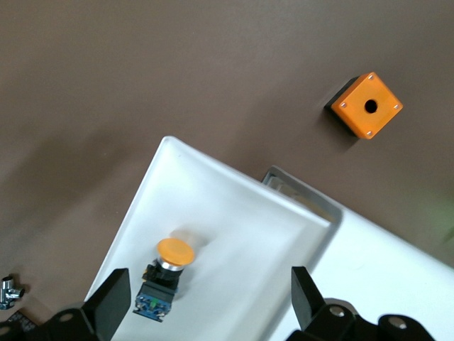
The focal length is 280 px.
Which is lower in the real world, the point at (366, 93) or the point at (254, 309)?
the point at (366, 93)

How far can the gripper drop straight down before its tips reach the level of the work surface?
approx. 343 mm

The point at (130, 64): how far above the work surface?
approx. 0 mm

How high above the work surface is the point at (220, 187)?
approx. 218 mm

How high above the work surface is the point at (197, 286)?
approx. 220 mm

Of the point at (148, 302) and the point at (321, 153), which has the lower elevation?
the point at (321, 153)

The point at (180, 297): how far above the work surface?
approx. 221 mm

